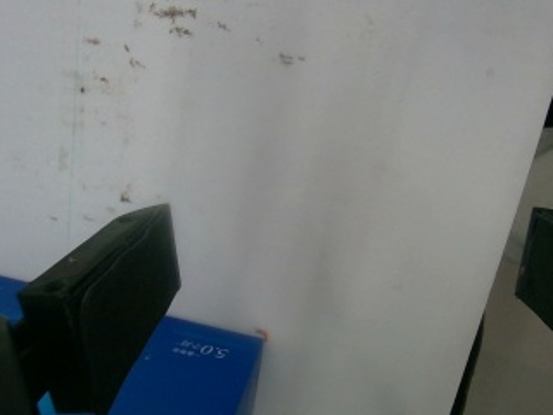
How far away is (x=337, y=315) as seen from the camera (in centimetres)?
25.7

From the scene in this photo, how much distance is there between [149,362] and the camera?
23.2cm

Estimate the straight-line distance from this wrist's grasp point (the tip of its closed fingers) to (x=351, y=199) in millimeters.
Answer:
132

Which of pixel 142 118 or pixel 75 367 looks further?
pixel 142 118

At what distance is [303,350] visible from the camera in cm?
26.6

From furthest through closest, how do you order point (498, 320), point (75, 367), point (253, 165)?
point (498, 320) → point (253, 165) → point (75, 367)

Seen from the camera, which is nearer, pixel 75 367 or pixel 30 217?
pixel 75 367

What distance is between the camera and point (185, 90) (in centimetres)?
24.5

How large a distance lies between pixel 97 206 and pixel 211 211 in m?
0.081

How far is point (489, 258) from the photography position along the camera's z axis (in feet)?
0.762

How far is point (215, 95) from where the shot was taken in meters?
0.243

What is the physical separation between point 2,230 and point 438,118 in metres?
0.312

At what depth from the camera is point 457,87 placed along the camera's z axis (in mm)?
217

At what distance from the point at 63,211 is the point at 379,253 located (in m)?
0.221

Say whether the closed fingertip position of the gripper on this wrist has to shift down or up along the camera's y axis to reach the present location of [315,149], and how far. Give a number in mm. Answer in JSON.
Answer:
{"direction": "up", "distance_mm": 44}

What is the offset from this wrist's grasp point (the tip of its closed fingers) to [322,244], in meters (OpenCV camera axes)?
(0.011, 0.017, 0.137)

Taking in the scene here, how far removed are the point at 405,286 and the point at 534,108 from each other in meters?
0.136

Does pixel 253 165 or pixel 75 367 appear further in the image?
pixel 253 165

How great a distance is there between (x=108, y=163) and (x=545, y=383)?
928mm

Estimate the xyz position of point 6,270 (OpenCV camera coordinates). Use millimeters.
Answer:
(-199, 47, 294)

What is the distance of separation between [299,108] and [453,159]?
0.333 ft

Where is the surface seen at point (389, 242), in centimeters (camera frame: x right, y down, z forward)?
(7.5, 2.3, 24.1)

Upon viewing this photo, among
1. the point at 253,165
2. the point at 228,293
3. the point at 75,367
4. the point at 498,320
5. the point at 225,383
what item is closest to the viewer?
the point at 75,367

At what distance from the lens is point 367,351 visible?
0.848 ft

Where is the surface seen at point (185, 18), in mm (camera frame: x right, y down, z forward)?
(-55, -117, 237)

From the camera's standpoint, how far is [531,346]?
0.739 metres

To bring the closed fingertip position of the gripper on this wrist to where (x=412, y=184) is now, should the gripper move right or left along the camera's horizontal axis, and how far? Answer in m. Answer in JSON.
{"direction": "right", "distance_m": 0.067}
